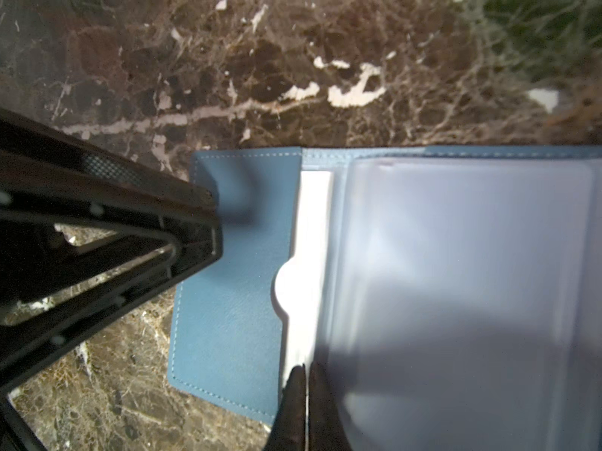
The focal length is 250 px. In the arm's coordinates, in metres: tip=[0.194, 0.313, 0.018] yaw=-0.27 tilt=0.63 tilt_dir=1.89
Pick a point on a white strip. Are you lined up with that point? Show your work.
White strip: at (310, 242)
Where the gripper would land if lowered vertically: (309, 372)
Offset right in the picture ≈ 0.001 m
Offset up in the picture ≈ 0.047 m
Picture right, in the arm's axes = (cos(yaw), sin(yaw)) = (cos(-0.27), sin(-0.27)) = (0.964, -0.267)
Picture up, in the arm's axes = (-sin(yaw), cos(yaw)) = (0.267, 0.964)
Move = offset right × picture right + offset up × picture up = 0.001 × (0.964, -0.267) + 0.047 × (0.267, 0.964) = (0.014, 0.045) m
Target = tip + move = (0.194, 0.313) + (0.014, 0.045) = (0.208, 0.358) m
Distance to move = √(0.014² + 0.045²) = 0.047 m
Lined up (within 0.02 m)? 0.047 ≥ 0.02, so no
